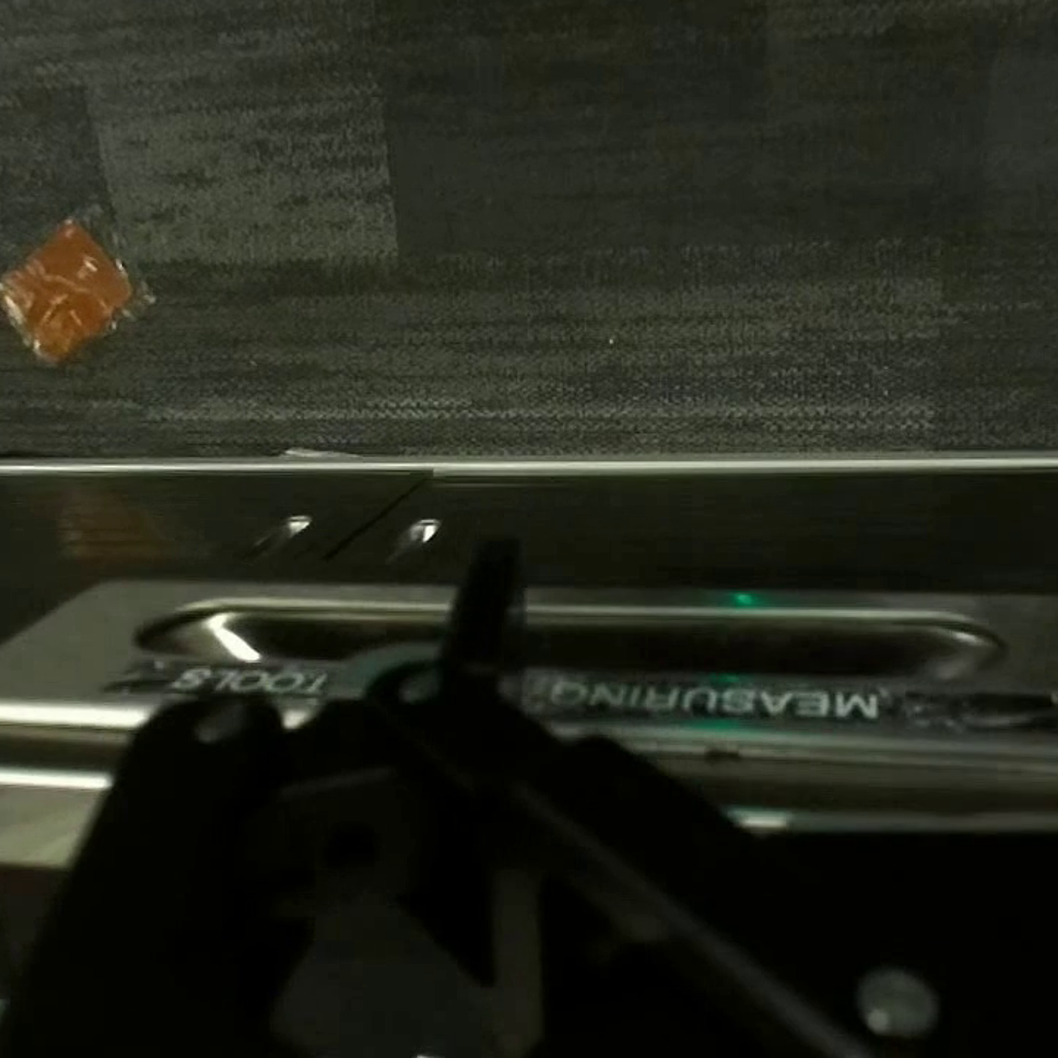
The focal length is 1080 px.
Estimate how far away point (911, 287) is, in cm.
96.4
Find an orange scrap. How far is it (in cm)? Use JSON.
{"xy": [65, 291], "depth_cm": 110.6}
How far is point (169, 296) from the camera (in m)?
1.087
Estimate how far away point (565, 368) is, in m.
1.043
